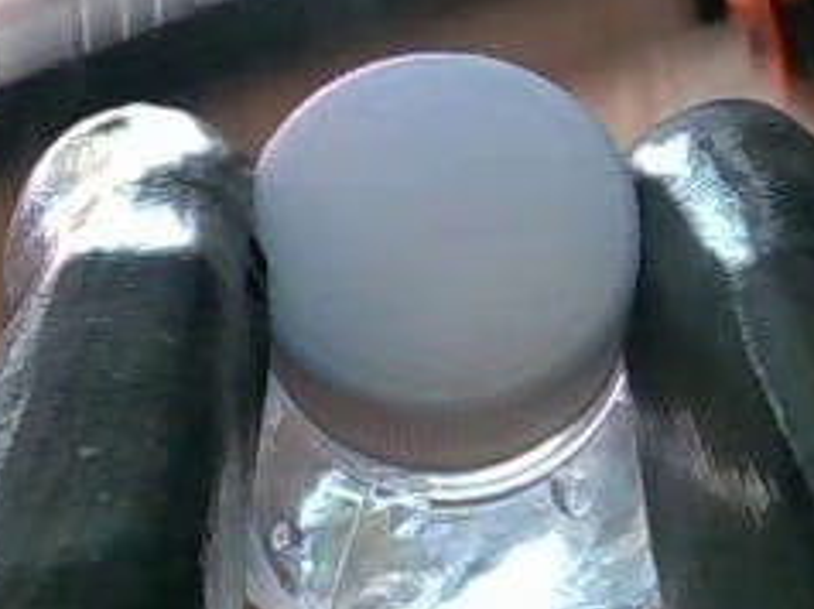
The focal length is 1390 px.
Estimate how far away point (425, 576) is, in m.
0.12
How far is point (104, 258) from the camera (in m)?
0.08
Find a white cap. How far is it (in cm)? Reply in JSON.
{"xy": [442, 193], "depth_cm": 9.7}
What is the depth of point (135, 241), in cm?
8.1
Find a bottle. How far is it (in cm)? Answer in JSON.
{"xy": [449, 542], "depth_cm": 11.3}
